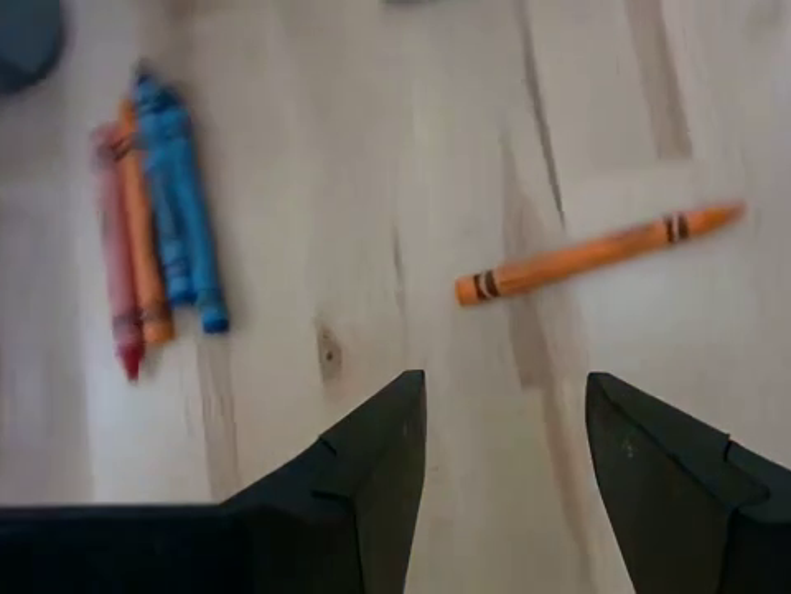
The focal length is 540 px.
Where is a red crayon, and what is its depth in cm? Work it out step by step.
Position in the image: (112, 208)
Edge pixels: (102, 126), (133, 378)
Size in the image = √((133 − 102)² + (378 − 126)²) = 254 px
Real size ≈ 9.3 cm
Depth = focal length × real size / size in the image = 540 × 9.3 / 254 = 19.8 cm
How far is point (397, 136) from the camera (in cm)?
18.2
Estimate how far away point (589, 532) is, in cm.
16.2
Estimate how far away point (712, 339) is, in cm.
16.3
